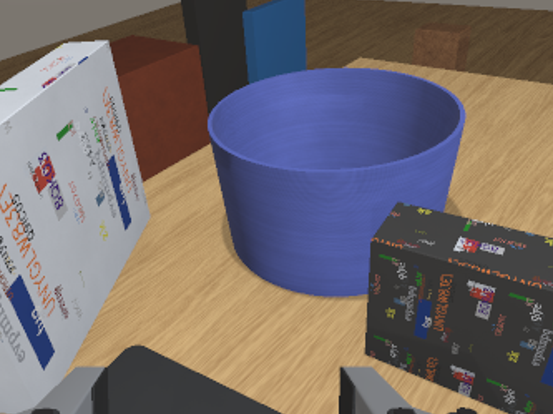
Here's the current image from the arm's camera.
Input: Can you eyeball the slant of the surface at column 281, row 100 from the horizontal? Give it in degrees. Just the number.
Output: 86
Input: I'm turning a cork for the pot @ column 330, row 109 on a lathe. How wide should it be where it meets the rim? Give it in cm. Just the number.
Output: 21
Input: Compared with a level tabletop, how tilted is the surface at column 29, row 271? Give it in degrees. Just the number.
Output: 90
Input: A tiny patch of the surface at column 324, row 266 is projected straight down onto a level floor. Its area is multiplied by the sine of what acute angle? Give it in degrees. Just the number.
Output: 4
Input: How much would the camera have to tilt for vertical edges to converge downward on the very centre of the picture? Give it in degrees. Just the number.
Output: 56
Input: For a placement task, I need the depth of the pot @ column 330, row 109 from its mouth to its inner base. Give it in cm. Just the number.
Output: 12
